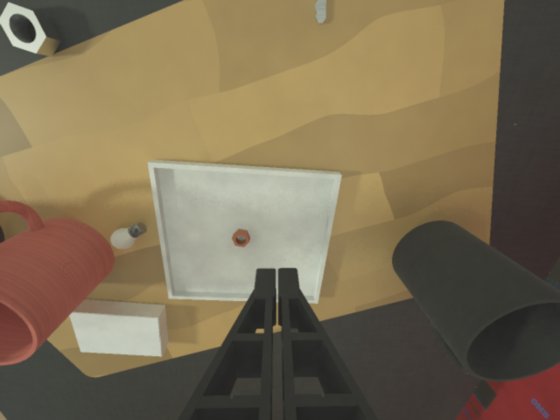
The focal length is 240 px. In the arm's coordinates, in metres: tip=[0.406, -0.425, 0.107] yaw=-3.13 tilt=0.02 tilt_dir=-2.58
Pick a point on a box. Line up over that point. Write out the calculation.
Box: at (121, 327)
Where the gripper would land: (274, 192)
Offset right in the image ≈ -0.180 m
Offset up in the image ≈ -0.160 m
Image right, in the arm's axes = (cos(yaw), sin(yaw)) = (cos(-3.13), sin(-3.13)) = (-1.000, -0.012)
Image up, in the arm's axes = (-sin(yaw), cos(yaw)) = (0.012, -1.000)
Move = offset right × image right + offset up × image up = -0.180 × (-1.000, -0.012) + (-0.160) × (0.012, -1.000) = (0.178, 0.162) m
Target = tip + move = (0.406, -0.425) + (0.178, 0.162) = (0.584, -0.263) m
Distance to move = √(0.178² + 0.162²) = 0.241 m
Lined up already (within 0.02 m)? 0.241 ≥ 0.02, so no
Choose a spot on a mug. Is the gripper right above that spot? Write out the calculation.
Mug: at (477, 297)
Where the gripper would land: (274, 192)
Offset right in the image ≈ 0.146 m
Offset up in the image ≈ -0.050 m
Image right, in the arm's axes = (cos(yaw), sin(yaw)) = (cos(-3.13), sin(-3.13)) = (-1.000, -0.012)
Image up, in the arm's axes = (-sin(yaw), cos(yaw)) = (0.012, -1.000)
Move = offset right × image right + offset up × image up = 0.146 × (-1.000, -0.012) + (-0.050) × (0.012, -1.000) = (-0.147, 0.048) m
Target = tip + move = (0.406, -0.425) + (-0.147, 0.048) = (0.259, -0.377) m
Distance to move = √((-0.147)² + 0.048²) = 0.155 m
Lined up (within 0.02 m)? 0.155 ≥ 0.02, so no
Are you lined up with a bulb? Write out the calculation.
Bulb: at (127, 235)
Where the gripper would land: (274, 192)
Offset right in the image ≈ -0.143 m
Offset up in the image ≈ -0.039 m
Image right, in the arm's axes = (cos(yaw), sin(yaw)) = (cos(-3.13), sin(-3.13)) = (-1.000, -0.012)
Image up, in the arm's axes = (-sin(yaw), cos(yaw)) = (0.012, -1.000)
Move = offset right × image right + offset up × image up = -0.143 × (-1.000, -0.012) + (-0.039) × (0.012, -1.000) = (0.143, 0.041) m
Target = tip + move = (0.406, -0.425) + (0.143, 0.041) = (0.549, -0.384) m
Distance to move = √(0.143² + 0.041²) = 0.149 m
Lined up (within 0.02 m)? 0.149 ≥ 0.02, so no
